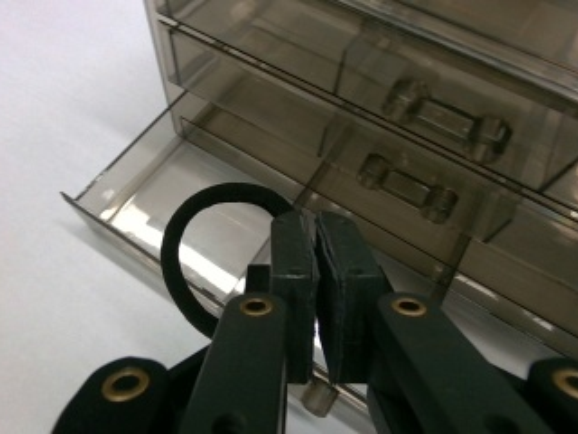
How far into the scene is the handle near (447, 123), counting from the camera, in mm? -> 112 millimeters
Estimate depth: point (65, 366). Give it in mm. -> 152 millimeters
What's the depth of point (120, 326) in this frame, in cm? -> 16.1 centimeters
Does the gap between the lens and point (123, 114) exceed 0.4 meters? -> No
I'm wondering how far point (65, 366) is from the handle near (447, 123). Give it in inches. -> 6.4 inches
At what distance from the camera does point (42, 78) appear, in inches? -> 8.9 inches
